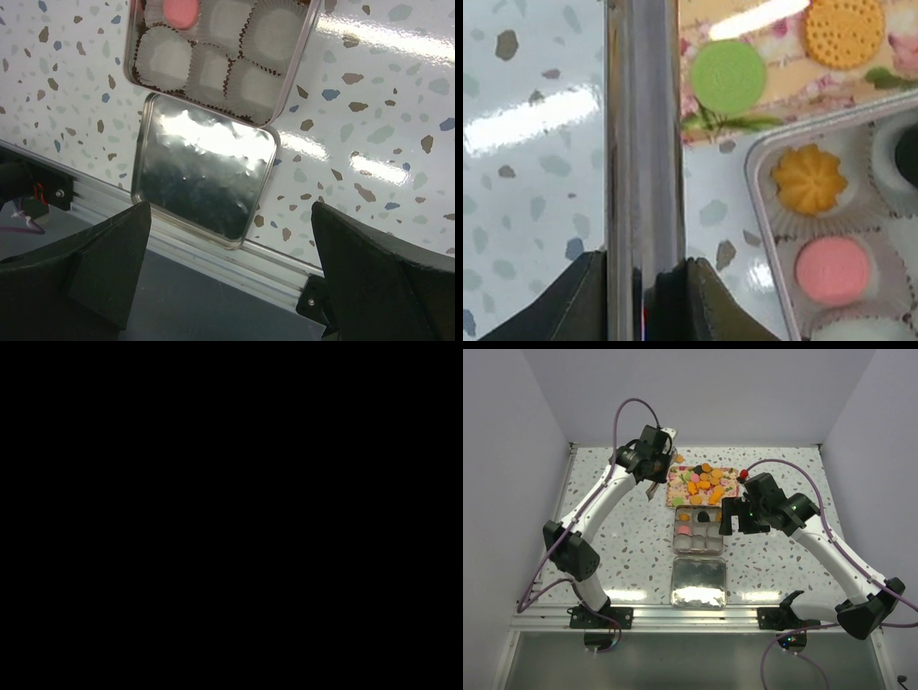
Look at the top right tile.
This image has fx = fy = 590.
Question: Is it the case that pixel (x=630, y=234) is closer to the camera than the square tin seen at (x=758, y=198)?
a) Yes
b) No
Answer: a

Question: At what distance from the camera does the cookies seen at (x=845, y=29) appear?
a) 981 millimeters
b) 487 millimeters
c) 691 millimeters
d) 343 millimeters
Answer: d

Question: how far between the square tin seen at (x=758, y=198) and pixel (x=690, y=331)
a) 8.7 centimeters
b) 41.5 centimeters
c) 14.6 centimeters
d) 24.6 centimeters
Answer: d

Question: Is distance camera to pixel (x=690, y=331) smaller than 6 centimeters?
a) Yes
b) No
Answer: b

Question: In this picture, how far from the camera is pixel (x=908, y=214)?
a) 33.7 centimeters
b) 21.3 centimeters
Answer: a

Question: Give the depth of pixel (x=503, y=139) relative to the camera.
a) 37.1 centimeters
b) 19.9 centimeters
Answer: a

